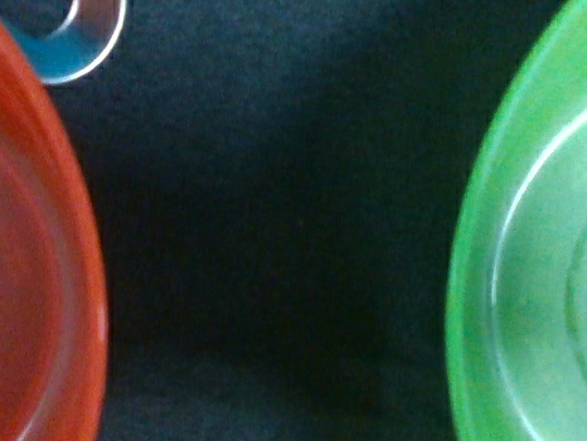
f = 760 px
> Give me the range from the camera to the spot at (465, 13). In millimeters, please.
140 mm
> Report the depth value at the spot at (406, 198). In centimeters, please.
13.9 cm
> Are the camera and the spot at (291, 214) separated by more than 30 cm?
no
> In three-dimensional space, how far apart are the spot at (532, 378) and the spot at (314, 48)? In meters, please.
0.070 m
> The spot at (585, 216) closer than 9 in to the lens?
yes
